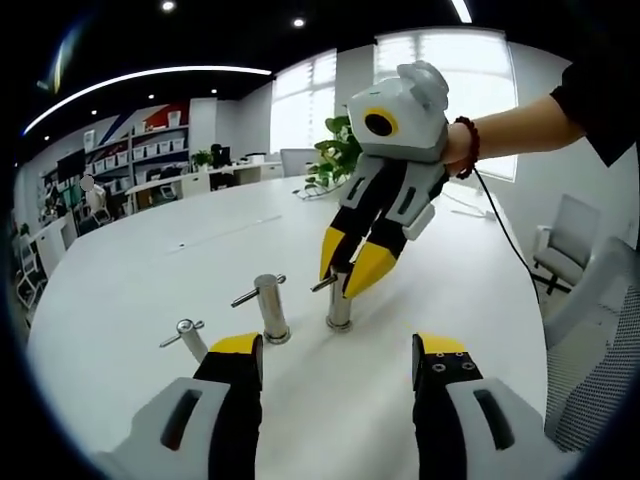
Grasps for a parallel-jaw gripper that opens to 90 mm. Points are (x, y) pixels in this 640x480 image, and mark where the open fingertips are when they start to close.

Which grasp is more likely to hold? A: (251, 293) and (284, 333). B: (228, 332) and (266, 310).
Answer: A

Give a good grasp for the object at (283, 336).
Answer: [[249, 308], [289, 316]]

